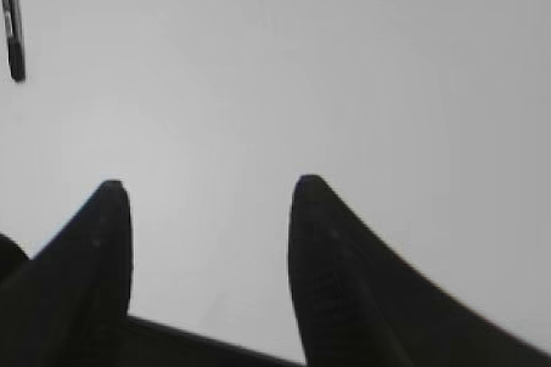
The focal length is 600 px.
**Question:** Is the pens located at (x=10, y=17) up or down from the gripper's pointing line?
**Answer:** down

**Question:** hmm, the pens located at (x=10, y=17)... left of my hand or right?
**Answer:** left

